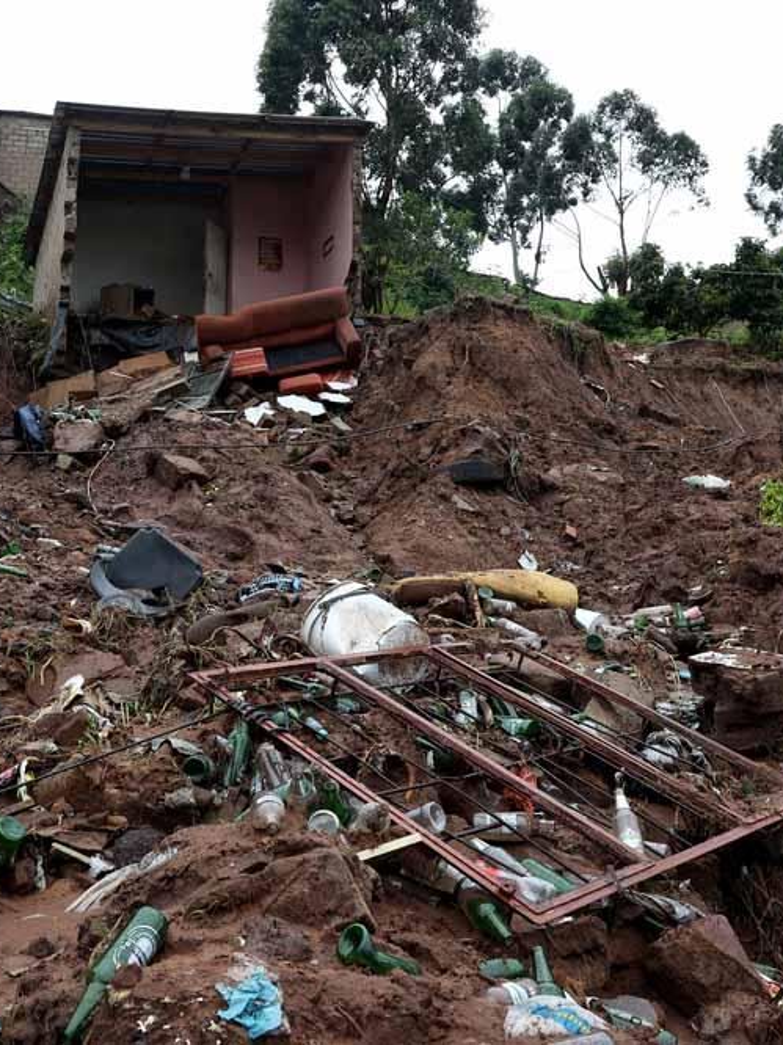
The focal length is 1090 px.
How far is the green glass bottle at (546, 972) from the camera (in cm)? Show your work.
Edges: (534, 945), (557, 996)
Physical size ~ 13.9 cm
Size in the image = sqrt((557 - 534)**2 + (996 - 945)**2) = 56 px
Distance = focal length * physical size / size in the image = 1090 * 13.9 / 56 = 270.6 cm
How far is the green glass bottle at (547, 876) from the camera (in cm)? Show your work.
Edges: (524, 858), (568, 890)
Physical size ~ 16.5 cm
Size in the image = sqrt((568 - 524)**2 + (890 - 858)**2) = 54 px
Distance = focal length * physical size / size in the image = 1090 * 16.5 / 54 = 333.1 cm
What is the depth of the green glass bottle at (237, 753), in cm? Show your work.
Edges: (243, 719), (234, 786)
Physical size ~ 22.0 cm
Size in the image = sqrt((243 - 234)**2 + (786 - 719)**2) = 68 px
Distance = focal length * physical size / size in the image = 1090 * 22.0 / 68 = 352.6 cm
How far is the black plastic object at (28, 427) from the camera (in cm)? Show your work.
Edges: (26, 403), (34, 451)
Physical size ~ 39.3 cm
Size in the image = sqrt((34 - 26)**2 + (451 - 403)**2) = 49 px
Distance = focal length * physical size / size in the image = 1090 * 39.3 / 49 = 874.2 cm
